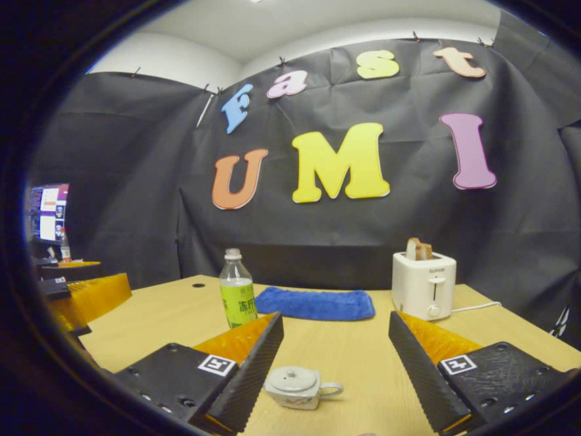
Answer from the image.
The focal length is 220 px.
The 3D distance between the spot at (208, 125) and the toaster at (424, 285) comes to 1480 millimeters.
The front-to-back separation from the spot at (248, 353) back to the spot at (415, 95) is 493 millimeters.
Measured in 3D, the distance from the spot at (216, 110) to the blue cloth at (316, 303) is 1436 millimeters.
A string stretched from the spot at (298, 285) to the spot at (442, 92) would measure 1045 millimeters.
